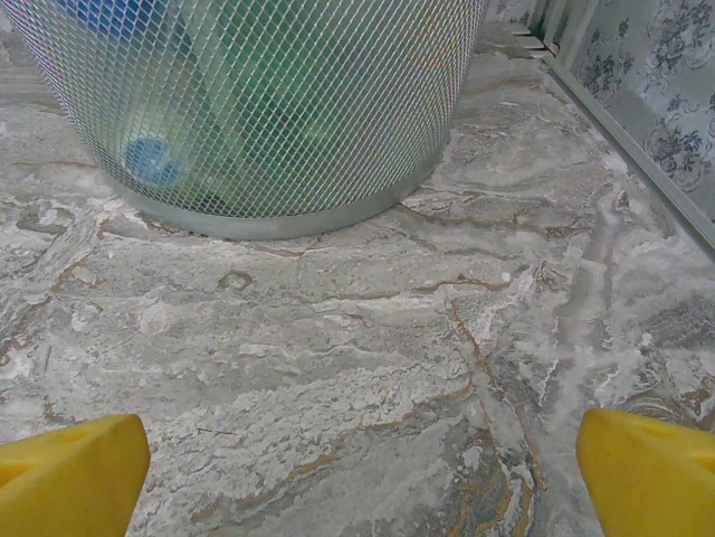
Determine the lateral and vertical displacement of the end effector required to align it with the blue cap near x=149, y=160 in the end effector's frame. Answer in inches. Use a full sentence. In the gripper's frame, pointing the fingers straight at the blue cap near x=149, y=160 calls for a shift of 3.6 inches left and 1.4 inches up.
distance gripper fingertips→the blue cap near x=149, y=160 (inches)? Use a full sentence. The blue cap near x=149, y=160 sits 6.1 inches from the gripper's fingertips.
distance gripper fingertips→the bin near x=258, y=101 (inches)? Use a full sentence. The bin near x=258, y=101 sits 4.7 inches from the gripper's fingertips.
